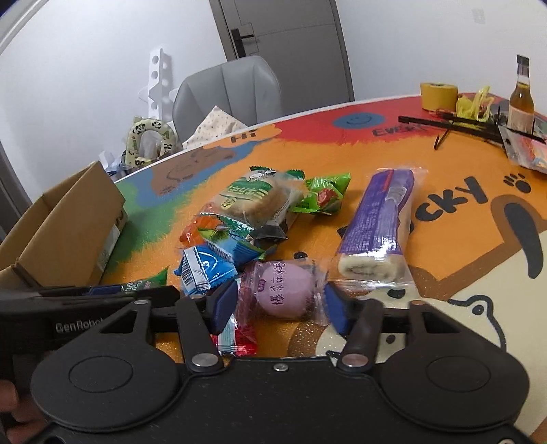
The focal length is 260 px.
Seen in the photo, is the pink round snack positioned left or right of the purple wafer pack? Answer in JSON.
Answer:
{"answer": "left"}
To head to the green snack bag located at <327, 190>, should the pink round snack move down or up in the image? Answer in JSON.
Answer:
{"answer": "up"}
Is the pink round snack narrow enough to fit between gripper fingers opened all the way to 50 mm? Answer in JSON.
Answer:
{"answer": true}
